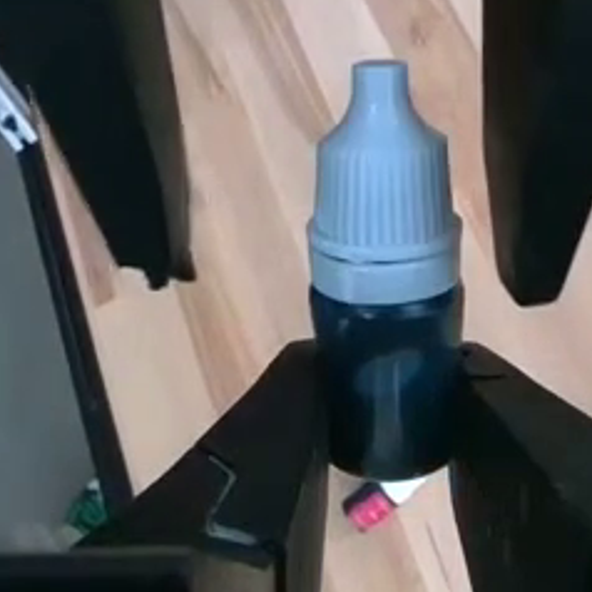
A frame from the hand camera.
Where should a robot be, right or left of the dark vial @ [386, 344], to push it away from the side edge of the picture it's nearest?
right
Would a gripper entering from the right border of the photo reach the dark vial sooner than one entering from the left border?
yes
If someone viewed this photo upside down, would the dark food coloring bottle @ [386, 225] look lower than the dark vial to them?
yes
Pushed sideways the short way to the frame's border, which border does the dark food coloring bottle @ [386, 225] hit, left or right?
right
